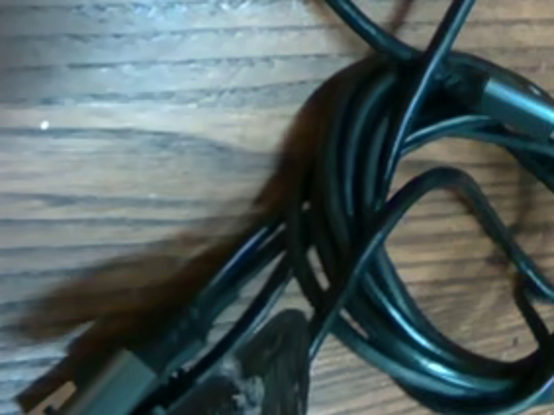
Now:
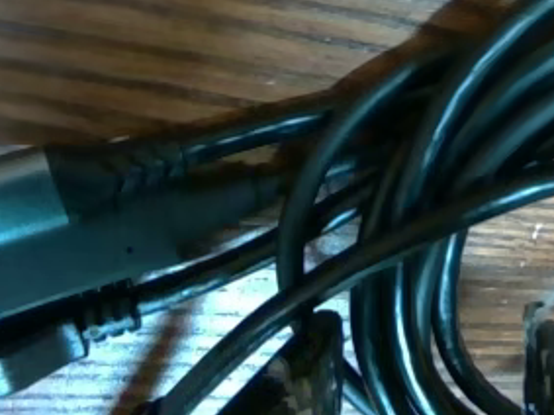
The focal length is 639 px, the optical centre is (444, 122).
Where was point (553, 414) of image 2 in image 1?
on the gripper
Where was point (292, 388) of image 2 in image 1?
on the gripper
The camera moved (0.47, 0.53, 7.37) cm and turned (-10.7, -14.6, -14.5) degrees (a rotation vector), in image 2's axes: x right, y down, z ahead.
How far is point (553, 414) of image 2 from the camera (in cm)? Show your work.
Match in image 1: it moves with the camera, so can't triangulate
Estimated depth ~ 7.4 cm
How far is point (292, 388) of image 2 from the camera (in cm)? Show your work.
Match in image 1: it moves with the camera, so can't triangulate
Estimated depth ~ 6.9 cm
